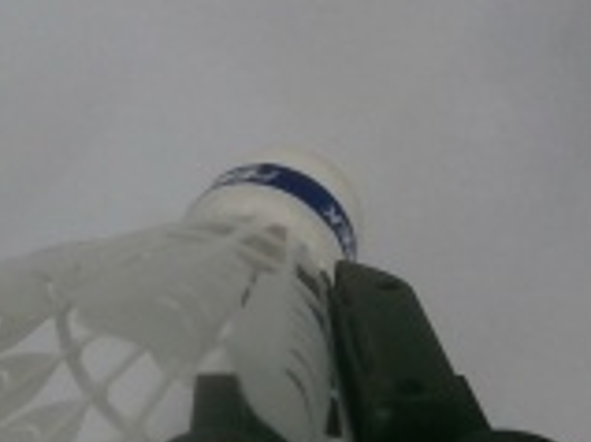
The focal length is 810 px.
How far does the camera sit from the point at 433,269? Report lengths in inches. Somewhere near 10.5 in.
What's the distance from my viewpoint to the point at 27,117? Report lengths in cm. About 23.9 cm.
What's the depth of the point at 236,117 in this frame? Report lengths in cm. Looks like 26.5 cm.
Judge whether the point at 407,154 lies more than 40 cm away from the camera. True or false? False
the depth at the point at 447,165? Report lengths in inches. 11.3 in, roughly.
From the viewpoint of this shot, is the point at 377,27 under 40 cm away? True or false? True
